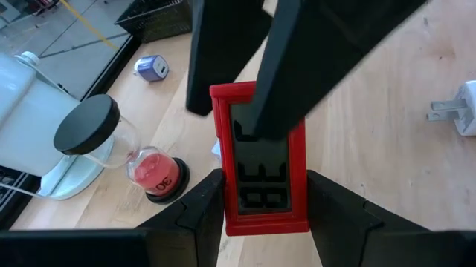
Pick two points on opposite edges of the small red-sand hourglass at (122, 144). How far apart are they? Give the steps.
True size ≈ 10.4 cm
Endpoints: (68, 115), (188, 180)
Apparent size = √((188 - 68)² + (180 - 115)²) = 136 px
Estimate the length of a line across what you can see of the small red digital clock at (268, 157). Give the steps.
True size ≈ 3.1 cm
Endpoints: (222, 163), (305, 153)
Apparent size = √((305 - 222)² + (163 - 153)²) = 84 px
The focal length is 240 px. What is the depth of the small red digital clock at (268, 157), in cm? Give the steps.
Distance = focal length × true size / apparent size = 240 × 3.1 / 84 = 8.9 cm
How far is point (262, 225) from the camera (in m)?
0.093
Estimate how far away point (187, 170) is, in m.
0.223
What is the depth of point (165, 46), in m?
0.404
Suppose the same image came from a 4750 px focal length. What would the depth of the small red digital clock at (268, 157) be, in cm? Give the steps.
Distance = focal length × true size / apparent size = 4750 × 3.1 / 84 = 175.3 cm
